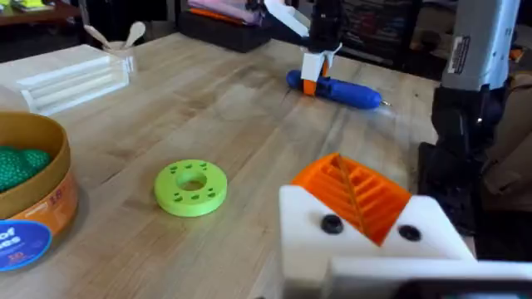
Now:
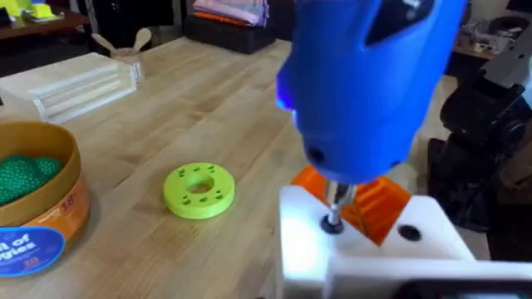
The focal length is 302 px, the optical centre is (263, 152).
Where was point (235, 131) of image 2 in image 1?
[228, 129]
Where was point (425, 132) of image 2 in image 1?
[415, 136]
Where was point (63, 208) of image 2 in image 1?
[51, 202]
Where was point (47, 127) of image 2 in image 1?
[36, 118]
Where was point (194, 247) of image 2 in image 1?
[185, 244]
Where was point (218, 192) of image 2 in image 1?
[210, 189]
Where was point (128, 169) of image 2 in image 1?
[118, 164]
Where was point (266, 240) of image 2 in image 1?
[258, 239]
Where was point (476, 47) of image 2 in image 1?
hidden
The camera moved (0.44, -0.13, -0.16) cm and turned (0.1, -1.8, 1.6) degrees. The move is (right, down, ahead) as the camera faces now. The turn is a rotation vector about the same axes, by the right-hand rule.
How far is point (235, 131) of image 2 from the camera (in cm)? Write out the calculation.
Same point in image 1: (228, 129)
Lens distortion: small
With the camera's turn undone = (228, 129) rotated by (-0.1, 1.8, -1.6) degrees = (237, 130)
Parallax in x = 237 - 235 = 2 px, too small to triangulate
Depth by eye ≈ 54.3 cm
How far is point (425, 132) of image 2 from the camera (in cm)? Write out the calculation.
Same point in image 1: (415, 136)
Lens distortion: small
With the camera's turn undone = (415, 136) rotated by (-0.1, 1.8, -1.6) degrees = (427, 132)
Parallax in x = 427 - 425 = 2 px, too small to triangulate
Depth by eye ≈ 60.0 cm
